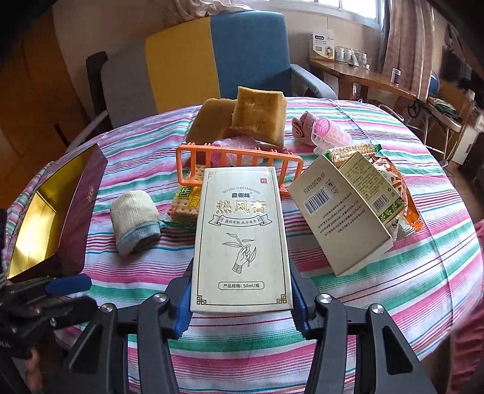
Poking the rolled beige sock at pixel (135, 221) so it moves away from the image's vertical centre line: left or right side?
Right.
If each half of the frame held a separate inventory, which half's inventory, left or right, would contain the rolled beige sock at pixel (135, 221)?
Left.
